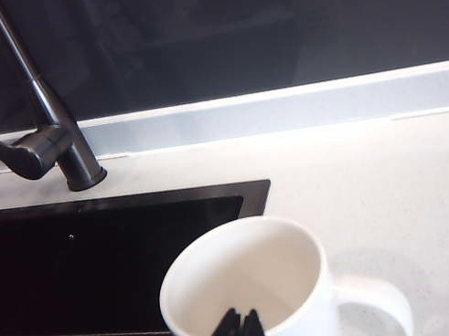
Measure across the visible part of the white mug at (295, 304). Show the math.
Real size: about 12.9 cm
Edge pixels: (167, 273), (412, 334)
Apparent size = sqrt((412 - 167)^2 + (334 - 273)^2) = 252 px
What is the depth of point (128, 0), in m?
0.481
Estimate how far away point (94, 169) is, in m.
0.533
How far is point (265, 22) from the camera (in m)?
0.481
